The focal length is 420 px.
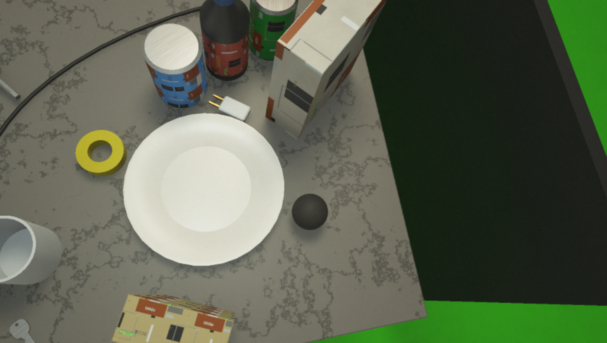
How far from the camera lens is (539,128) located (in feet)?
1.83

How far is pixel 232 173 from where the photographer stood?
2.000 ft

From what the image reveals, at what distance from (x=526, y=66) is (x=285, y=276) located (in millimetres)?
432

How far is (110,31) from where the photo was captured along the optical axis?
2.125 ft

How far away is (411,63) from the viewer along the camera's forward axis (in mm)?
883

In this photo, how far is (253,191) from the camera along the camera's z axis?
1.987 ft

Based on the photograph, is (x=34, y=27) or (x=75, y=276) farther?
(x=34, y=27)

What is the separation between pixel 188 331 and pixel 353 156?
371 millimetres

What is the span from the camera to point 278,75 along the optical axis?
1.684ft

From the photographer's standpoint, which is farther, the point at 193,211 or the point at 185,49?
the point at 193,211

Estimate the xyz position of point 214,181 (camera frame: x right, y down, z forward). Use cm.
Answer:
(-12.7, 1.5, 60.2)

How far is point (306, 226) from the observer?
572 millimetres

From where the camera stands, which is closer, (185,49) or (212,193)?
(185,49)

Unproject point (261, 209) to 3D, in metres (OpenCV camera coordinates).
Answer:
(-0.059, 0.054, 0.594)

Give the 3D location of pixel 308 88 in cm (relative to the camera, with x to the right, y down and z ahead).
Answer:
(0.5, -9.7, 49.6)

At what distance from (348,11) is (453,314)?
3.877 ft

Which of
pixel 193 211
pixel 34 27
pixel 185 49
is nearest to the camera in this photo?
pixel 185 49

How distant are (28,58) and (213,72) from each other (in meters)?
0.27

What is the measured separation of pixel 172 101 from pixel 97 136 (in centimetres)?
11.2

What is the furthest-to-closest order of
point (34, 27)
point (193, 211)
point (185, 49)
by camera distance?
point (34, 27)
point (193, 211)
point (185, 49)

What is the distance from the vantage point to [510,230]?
643 millimetres

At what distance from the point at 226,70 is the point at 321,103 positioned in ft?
0.49

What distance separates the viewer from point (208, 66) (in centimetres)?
63.7
